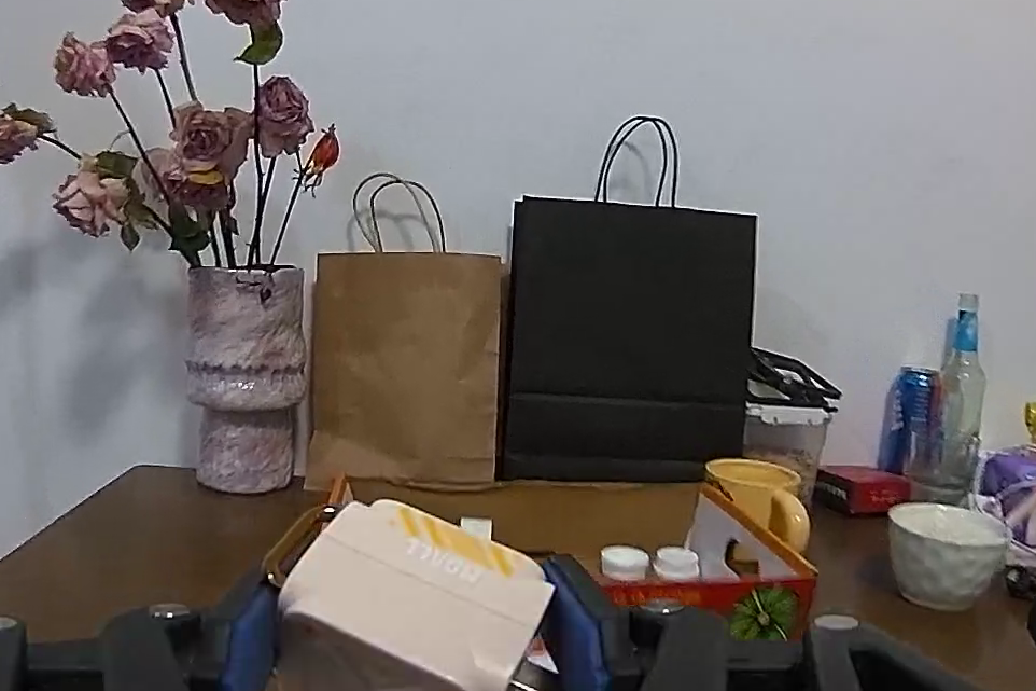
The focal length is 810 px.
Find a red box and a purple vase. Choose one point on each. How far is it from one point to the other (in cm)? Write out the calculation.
Red box: at (855, 491), depth ~ 81.4 cm
Purple vase: at (246, 315), depth ~ 80.9 cm
Difference across the image ~ 70.0 cm
Depth difference = 81.4 - 80.9 = 0.5 cm
Distance = sqrt(difference across the image**2 + depth difference**2) = sqrt(70.0**2 + 0.5**2) = 70.0 cm
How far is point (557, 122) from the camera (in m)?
0.881
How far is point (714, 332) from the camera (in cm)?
79.2
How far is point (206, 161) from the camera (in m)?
0.704
